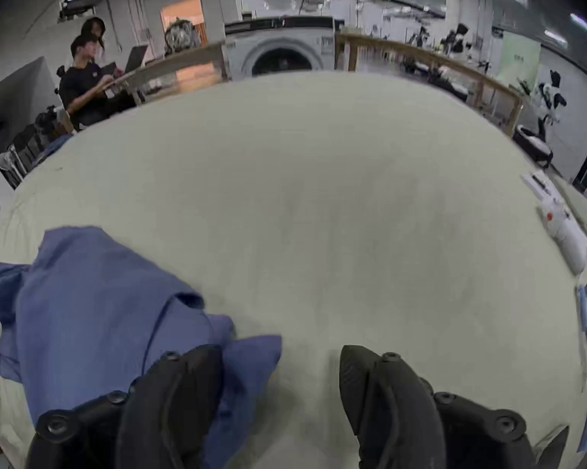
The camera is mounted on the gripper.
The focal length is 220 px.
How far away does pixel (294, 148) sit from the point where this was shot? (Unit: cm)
Approximately 26.2 centimeters.
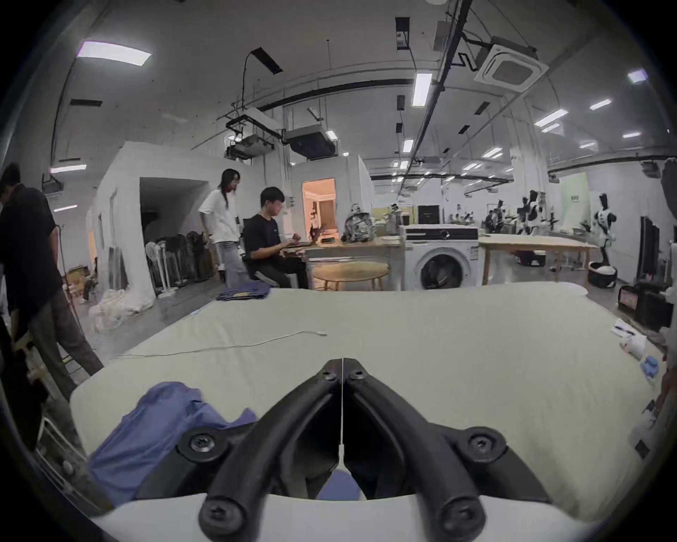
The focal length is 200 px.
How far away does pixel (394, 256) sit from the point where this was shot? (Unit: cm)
Approximately 166.5 centimeters.
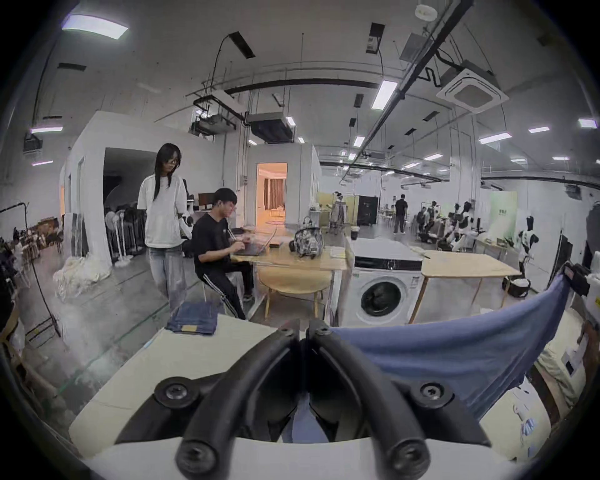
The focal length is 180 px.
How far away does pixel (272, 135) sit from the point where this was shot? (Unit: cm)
Approximately 489.1 centimeters.
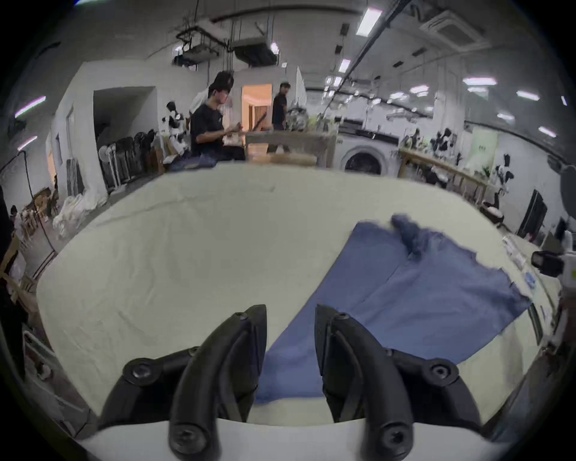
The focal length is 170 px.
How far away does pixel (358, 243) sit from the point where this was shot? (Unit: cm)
Approximately 36.4 centimeters.
